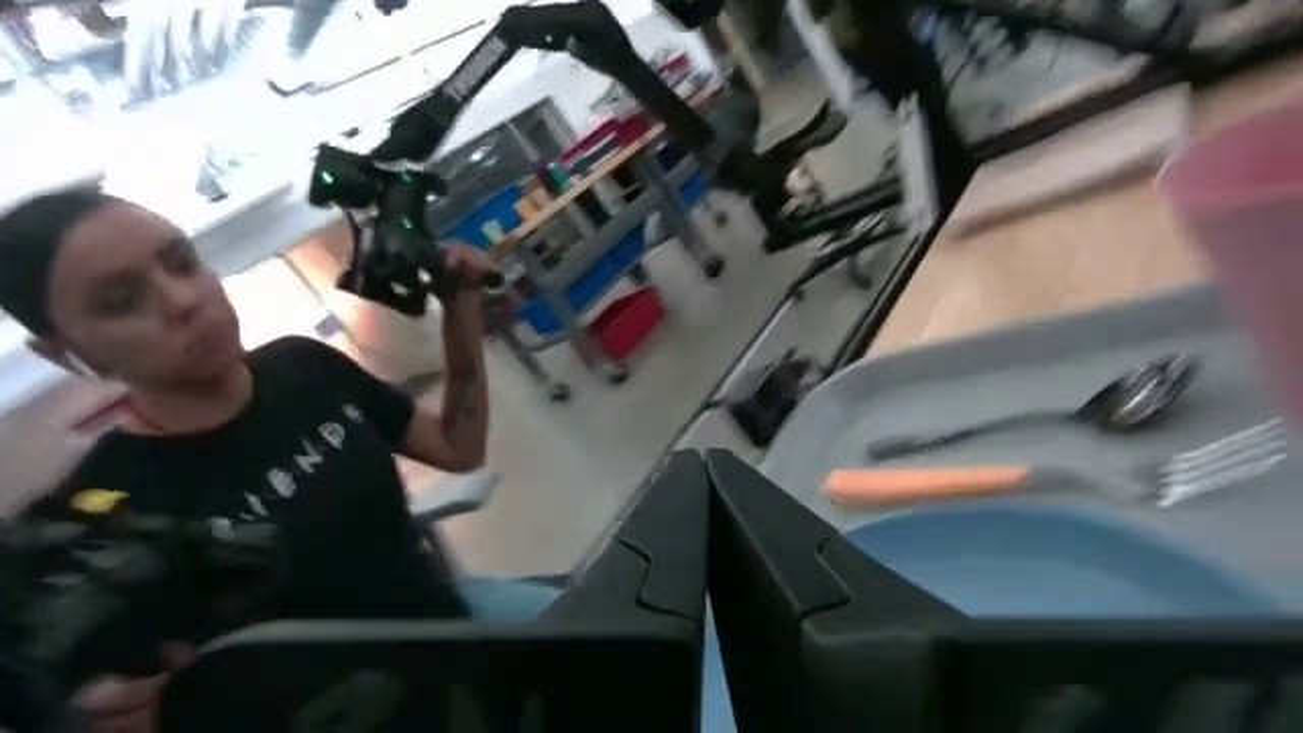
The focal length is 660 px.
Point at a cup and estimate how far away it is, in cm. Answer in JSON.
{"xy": [1232, 180], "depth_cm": 26.6}
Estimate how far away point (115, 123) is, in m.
3.593
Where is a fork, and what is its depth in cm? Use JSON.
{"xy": [1228, 461], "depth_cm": 26.7}
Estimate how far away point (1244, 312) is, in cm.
25.7
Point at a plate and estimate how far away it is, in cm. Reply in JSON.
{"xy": [1010, 560], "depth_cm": 26.9}
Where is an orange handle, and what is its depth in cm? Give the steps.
Location: (858, 487)
Endpoints: (825, 488), (1022, 484)
Span in pixels = √((1022 − 825)² + (488 − 484)²) = 197 px
Actual span ≈ 10.2 cm
Depth = focal length × actual span ÷ span in pixels = 660 × 10.2 ÷ 197 = 34.2 cm
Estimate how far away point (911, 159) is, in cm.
71.2
